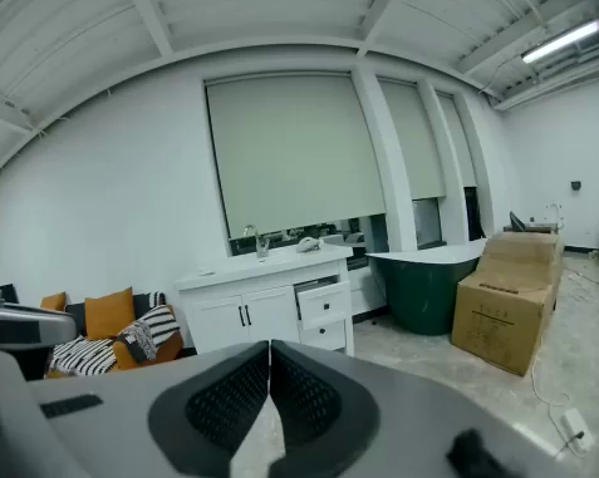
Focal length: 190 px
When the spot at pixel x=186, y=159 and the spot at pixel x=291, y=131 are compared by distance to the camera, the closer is the spot at pixel x=186, y=159.
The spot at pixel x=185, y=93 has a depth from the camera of 4.3 ft.
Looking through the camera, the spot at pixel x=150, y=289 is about 4.2 ft away.
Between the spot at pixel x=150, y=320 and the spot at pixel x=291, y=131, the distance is 6.6 ft.
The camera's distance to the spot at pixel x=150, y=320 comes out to 3.2 ft.
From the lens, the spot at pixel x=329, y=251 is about 3.7 ft away.
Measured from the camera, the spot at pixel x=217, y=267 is 3.8 ft away.
